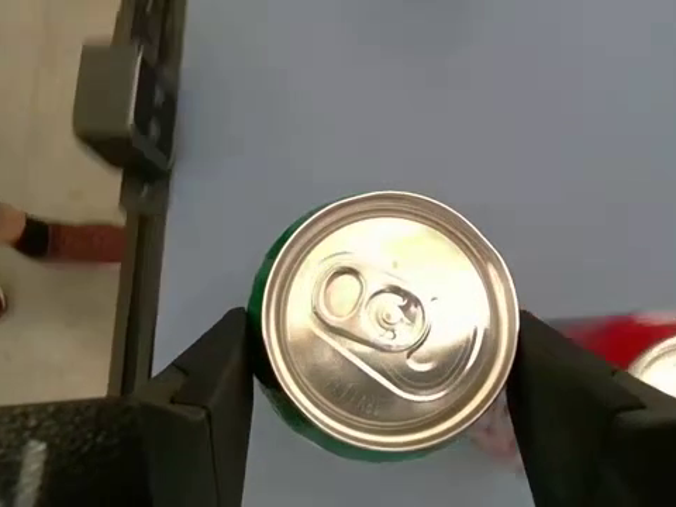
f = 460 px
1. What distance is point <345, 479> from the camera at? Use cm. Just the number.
21.1
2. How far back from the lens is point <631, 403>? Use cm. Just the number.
6.5
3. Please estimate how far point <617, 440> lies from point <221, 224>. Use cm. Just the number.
20.2
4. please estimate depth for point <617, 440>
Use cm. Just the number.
6.5
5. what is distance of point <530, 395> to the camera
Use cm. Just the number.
8.8
